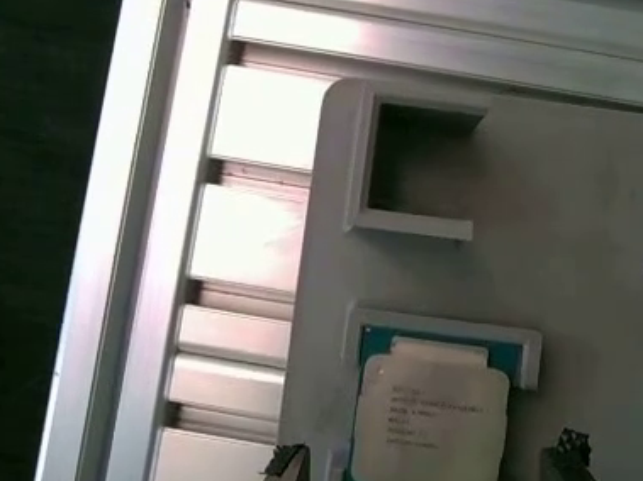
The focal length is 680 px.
Between the cpu located at (428, 422) and pixel (51, 432), which is further from where the shot was taken?
pixel (51, 432)

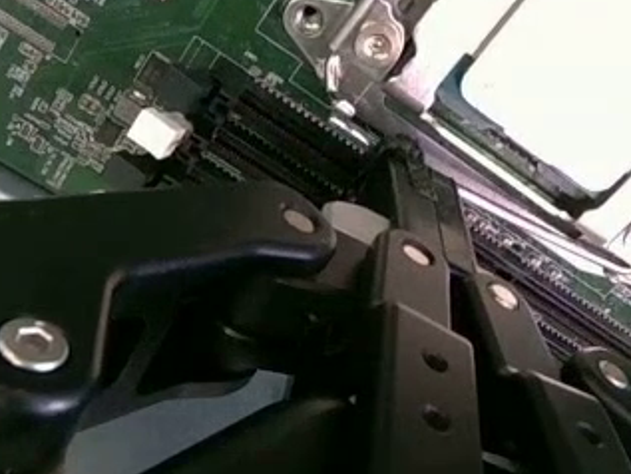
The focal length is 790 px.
Between pixel (480, 343) and the cpu located at (614, 48), which is further from where the shot was taken?
the cpu located at (614, 48)

